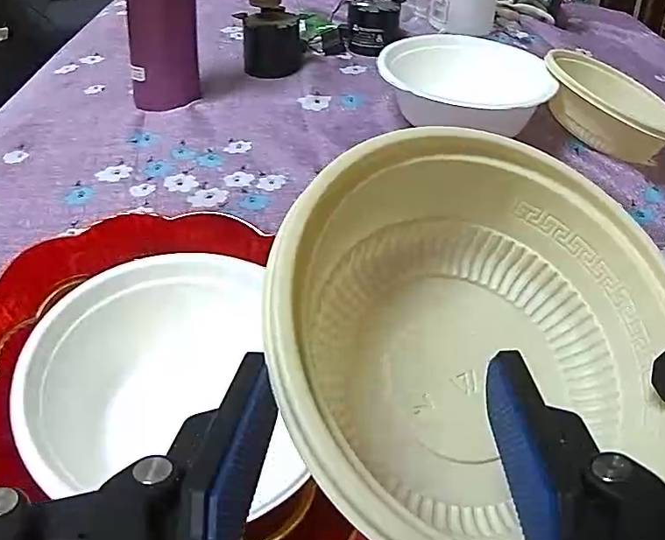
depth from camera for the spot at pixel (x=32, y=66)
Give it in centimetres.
I'd estimate 130.9 cm.
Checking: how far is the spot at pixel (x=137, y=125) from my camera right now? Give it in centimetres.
The camera is 42.5 cm from the spot at pixel (x=137, y=125).
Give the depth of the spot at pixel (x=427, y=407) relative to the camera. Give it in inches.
I'd say 6.5 in.
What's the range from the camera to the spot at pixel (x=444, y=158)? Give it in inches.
It's 6.9 in away.
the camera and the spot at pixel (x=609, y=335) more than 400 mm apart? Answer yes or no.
no
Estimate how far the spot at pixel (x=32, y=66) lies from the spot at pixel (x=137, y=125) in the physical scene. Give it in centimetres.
Roughly 122.3 cm.
